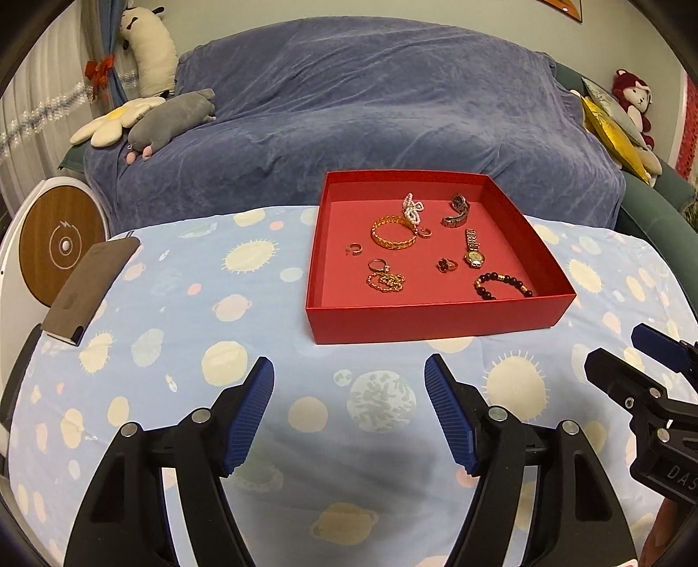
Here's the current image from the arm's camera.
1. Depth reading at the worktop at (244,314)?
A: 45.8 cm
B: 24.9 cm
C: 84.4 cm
B
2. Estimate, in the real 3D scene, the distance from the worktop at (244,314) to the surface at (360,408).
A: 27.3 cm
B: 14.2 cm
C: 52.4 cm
B
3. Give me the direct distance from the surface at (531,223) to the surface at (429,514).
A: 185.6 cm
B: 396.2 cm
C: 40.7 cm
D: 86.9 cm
C
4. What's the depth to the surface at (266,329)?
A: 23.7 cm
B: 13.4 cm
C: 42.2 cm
A
